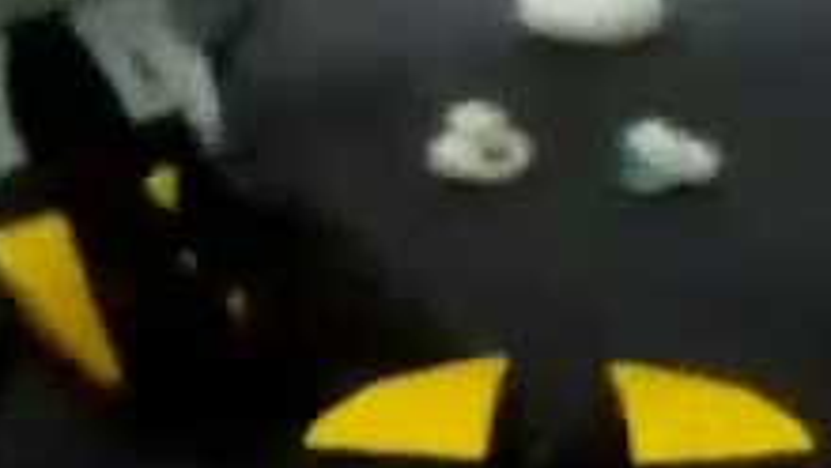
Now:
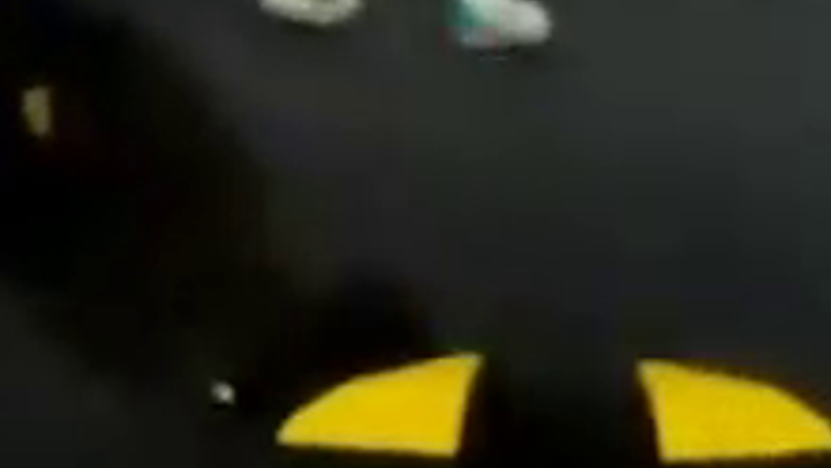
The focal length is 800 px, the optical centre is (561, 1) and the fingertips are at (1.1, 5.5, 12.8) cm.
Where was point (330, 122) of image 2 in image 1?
[509, 280]
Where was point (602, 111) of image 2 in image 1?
[774, 237]
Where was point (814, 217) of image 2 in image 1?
out of view
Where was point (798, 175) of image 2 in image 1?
out of view
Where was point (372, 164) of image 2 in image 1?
[566, 322]
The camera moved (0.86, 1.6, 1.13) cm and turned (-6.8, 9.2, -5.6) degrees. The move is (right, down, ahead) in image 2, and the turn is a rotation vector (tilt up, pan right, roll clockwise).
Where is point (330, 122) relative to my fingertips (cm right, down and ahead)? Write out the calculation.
In image 1: (509, 280)
Lens distortion: too large to triangulate
Depth ≈ 18.8 cm
Right of the camera ≈ -5.6 cm
Down from the camera ≈ 3.0 cm
From the fingertips = (right, down, depth) − fingertips = (-5.6, 3.0, 18.8) − (1.1, 5.5, 12.8) = (-6.7, -2.5, 6.0) cm
Is that point where the fingertips would close? no
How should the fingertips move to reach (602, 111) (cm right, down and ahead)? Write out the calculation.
In image 1: (774, 237)
Lens distortion: too large to triangulate
Depth ≈ 20.8 cm
Right of the camera = (x − centre x) × depth ÷ focal length = (602 − 561) × 20.8 ÷ 800 = 1.1 cm
Down from the camera = (y − centre y) × depth ÷ focal length = (111 − 1) × 20.8 ÷ 800 = 2.9 cm
From the fingertips = (right, down, depth) − fingertips = (1.1, 2.9, 20.8) − (1.1, 5.5, 12.8) = (0.0, -2.6, 8.0) cm
Is that point where the fingertips would close? no
